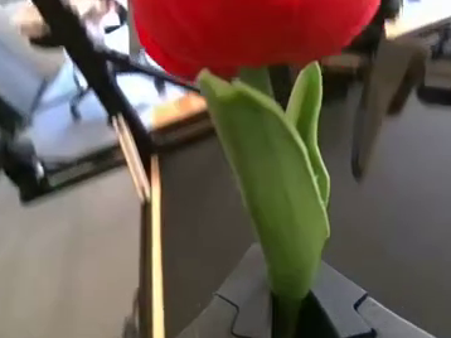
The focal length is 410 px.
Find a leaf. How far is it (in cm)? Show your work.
Position in the image: (261, 141)
Edges: (241, 189), (310, 164)
Size in pixels = √((310 - 241)² + (189 - 164)²) = 73 px
Physical size ≈ 1.4 cm
Depth = focal length · physical size / size in pixels = 410 · 1.4 / 73 = 7.9 cm
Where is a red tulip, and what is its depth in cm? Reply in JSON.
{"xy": [228, 17], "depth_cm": 7.2}
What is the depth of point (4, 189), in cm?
271.5
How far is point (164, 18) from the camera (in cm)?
7.5
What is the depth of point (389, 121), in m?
0.679
